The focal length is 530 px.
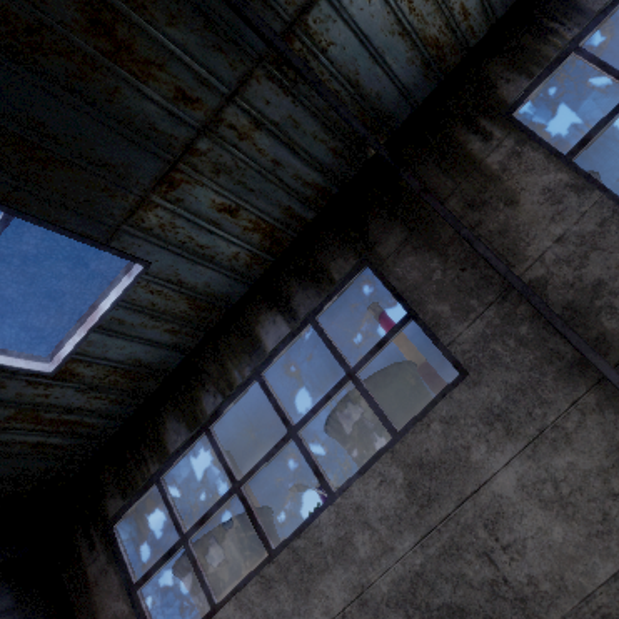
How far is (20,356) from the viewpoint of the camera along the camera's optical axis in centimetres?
713

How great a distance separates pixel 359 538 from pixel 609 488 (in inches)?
110

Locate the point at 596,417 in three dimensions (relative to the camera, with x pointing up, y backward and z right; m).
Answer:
(-1.08, -4.99, 2.86)

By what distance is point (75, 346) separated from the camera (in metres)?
7.15

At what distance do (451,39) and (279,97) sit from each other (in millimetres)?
2362

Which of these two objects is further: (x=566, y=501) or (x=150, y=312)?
(x=150, y=312)

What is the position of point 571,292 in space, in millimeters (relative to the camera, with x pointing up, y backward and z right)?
(178, -5336, 2797)

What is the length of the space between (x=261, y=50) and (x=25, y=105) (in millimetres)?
2206

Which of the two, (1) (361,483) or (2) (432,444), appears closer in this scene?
(2) (432,444)

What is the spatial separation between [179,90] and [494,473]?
5.05m

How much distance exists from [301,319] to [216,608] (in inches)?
149

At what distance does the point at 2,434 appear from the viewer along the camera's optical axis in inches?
304

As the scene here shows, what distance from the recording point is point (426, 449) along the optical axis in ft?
19.4

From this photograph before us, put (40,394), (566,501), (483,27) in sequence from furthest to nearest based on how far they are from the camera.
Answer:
(40,394) > (483,27) > (566,501)

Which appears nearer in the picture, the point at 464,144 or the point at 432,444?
the point at 432,444

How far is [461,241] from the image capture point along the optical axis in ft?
20.2

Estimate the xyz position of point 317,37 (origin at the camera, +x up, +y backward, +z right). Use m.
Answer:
(2.92, -5.64, 0.11)

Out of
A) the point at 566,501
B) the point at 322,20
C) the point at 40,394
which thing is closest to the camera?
the point at 566,501

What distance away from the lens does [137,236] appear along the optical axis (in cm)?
645

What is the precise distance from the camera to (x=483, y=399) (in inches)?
223

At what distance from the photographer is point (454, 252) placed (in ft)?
20.3

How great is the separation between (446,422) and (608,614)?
2.27 metres

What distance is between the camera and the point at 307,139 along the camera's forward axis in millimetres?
6498
